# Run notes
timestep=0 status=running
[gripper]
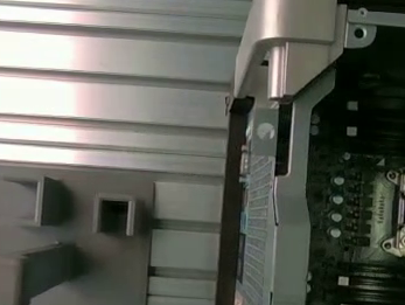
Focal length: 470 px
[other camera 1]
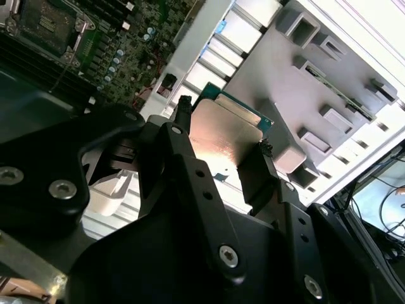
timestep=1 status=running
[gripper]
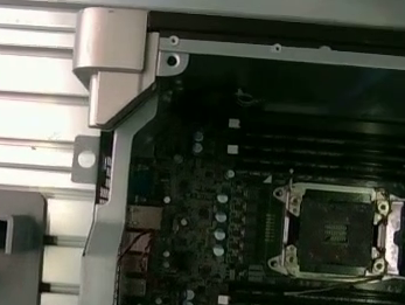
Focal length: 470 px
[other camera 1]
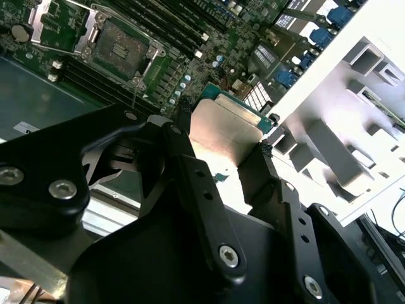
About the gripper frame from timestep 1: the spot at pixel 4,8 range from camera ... 16.0 inches
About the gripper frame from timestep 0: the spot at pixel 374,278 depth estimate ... 14.3 inches
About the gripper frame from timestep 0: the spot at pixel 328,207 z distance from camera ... 14.5 inches
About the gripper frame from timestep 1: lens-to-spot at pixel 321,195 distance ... 14.5 inches
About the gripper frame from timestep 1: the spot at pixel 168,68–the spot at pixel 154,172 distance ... 6.0 inches
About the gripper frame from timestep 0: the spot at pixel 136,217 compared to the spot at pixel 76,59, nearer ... the spot at pixel 136,217
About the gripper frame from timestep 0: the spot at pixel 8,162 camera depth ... 15.3 inches
